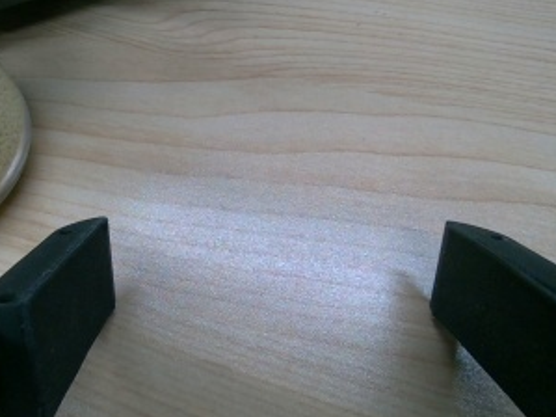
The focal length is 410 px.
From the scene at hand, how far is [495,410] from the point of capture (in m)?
0.13

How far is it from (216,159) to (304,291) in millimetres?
66

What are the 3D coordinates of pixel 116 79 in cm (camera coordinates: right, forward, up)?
(-7.8, 18.8, 6.3)

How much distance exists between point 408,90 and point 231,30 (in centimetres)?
9.4

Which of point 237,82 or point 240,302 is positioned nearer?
point 240,302

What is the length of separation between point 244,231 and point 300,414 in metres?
0.07

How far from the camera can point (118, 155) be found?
16.6 cm

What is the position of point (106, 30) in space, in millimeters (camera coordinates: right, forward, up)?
(-90, 205, 94)

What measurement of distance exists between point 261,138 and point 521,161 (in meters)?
0.11

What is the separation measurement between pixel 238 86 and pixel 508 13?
15.6 centimetres

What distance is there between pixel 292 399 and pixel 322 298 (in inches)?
1.36

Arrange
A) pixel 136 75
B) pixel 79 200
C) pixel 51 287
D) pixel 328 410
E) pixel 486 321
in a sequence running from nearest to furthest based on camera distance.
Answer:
pixel 51 287, pixel 486 321, pixel 328 410, pixel 79 200, pixel 136 75

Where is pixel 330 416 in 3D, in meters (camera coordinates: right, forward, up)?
(0.016, 0.125, -0.064)

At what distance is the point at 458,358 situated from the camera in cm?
13.8

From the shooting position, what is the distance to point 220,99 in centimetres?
18.7

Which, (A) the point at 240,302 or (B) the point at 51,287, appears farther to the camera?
(A) the point at 240,302

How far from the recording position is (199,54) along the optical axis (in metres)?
0.20

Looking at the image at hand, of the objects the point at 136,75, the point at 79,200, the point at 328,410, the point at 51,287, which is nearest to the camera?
the point at 51,287

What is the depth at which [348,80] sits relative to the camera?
7.81 inches

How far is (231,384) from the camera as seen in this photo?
0.416 feet

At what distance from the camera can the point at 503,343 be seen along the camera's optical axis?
0.09 m

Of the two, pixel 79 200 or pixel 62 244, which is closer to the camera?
pixel 62 244

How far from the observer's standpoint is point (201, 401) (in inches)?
4.85
